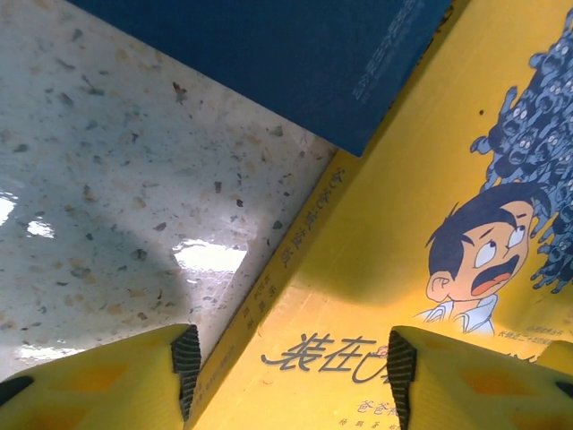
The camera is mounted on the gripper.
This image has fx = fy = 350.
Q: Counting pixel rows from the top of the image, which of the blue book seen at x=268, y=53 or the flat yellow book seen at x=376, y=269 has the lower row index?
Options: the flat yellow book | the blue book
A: the blue book
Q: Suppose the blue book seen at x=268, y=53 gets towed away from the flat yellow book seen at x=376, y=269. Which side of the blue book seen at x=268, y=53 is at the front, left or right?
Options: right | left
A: left
